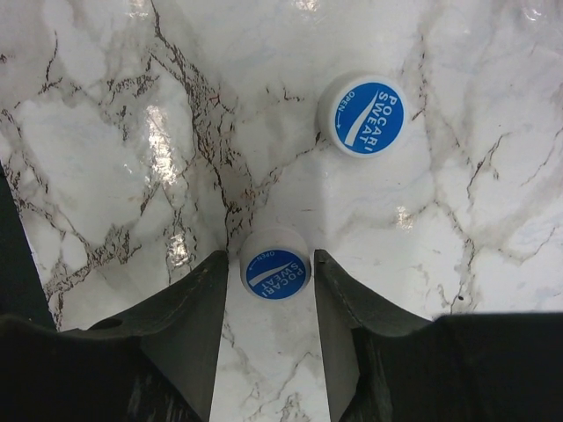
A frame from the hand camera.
Q: how far away is point 48,339 from the camera in this shot
A: 4.0 centimetres
Q: I wonder if point 282,405 is further away from the camera than point 295,91. Return a boolean.
A: true
Q: Is point 284,380 nearer the camera than point 515,137, or is it the reverse?
A: point 515,137
Q: distance camera point 187,266
A: 15.3 centimetres
Q: Quick one: depth of point 471,285?
A: 17.5 centimetres
Q: what's the real distance point 295,91 to point 471,285
A: 13.1 centimetres
Q: Kindly provide the distance between point 515,137 and point 48,339.
A: 16.9 centimetres
